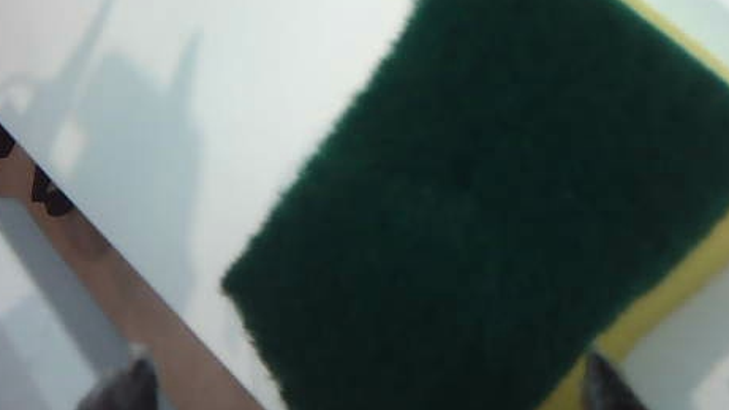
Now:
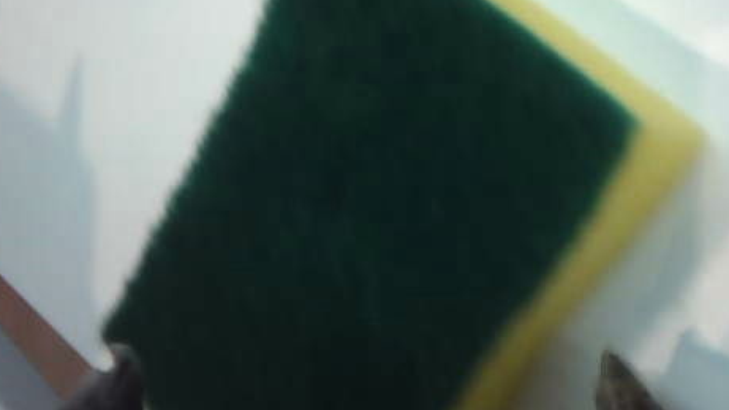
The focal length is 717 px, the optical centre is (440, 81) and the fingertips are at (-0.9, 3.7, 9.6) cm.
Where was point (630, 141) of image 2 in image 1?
out of view
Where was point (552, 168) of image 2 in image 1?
[692, 170]
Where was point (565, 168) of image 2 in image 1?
[705, 171]
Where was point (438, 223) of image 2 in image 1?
[570, 213]
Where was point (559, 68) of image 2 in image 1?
[710, 82]
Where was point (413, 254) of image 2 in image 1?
[542, 239]
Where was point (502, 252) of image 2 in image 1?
[629, 244]
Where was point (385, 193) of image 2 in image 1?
[521, 182]
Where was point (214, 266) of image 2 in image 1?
[344, 231]
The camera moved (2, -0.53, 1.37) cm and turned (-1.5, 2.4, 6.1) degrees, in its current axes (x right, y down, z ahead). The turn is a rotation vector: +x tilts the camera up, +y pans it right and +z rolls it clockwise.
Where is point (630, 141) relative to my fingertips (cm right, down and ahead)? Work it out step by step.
Match in image 1: out of view, so can't triangulate
Depth by eye ≈ 8.8 cm
Right of the camera = (x - centre x) × depth / focal length = (630 - 440) × 8.8 / 717 = 2.3 cm
Down from the camera = (y - centre y) × depth / focal length = (141 - 81) × 8.8 / 717 = 0.7 cm
Offset = (right, down, depth) - fingertips = (2.3, 0.7, 8.8) - (-0.9, 3.7, 9.6) = (3.2, -3.0, -0.8) cm
Is that point where the fingertips would close? no
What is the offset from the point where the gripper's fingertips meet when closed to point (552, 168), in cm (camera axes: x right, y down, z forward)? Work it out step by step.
Match in image 1: (692, 170)
Lens distortion: small
With the camera's turn undone = (692, 170) rotated by (1.5, -2.4, -6.1) degrees = (665, 125)
Shift in x = 665 - 552 = 113 px
Pixels from centre = 665 - 440 = 225 px
Depth = (focal length × move right - pixels from centre × move ahead) / shift = (717 × 2 - 225 × 1.37) / 113 = (1434 - 308.25) / 113 = 1125.75 / 113 = 10.0 cm
Right of the camera = (x - centre x) × depth / focal length = (552 - 440) × 10.0 / 717 = 1.6 cm
Down from the camera = (y - centre y) × depth / focal length = (168 - 81) × 10.0 / 717 = 1.2 cm
Offset = (right, down, depth) - fingertips = (1.6, 1.2, 10.0) - (-0.9, 3.7, 9.6) = (2.5, -2.5, 0.4) cm
Is that point where the fingertips would close? no
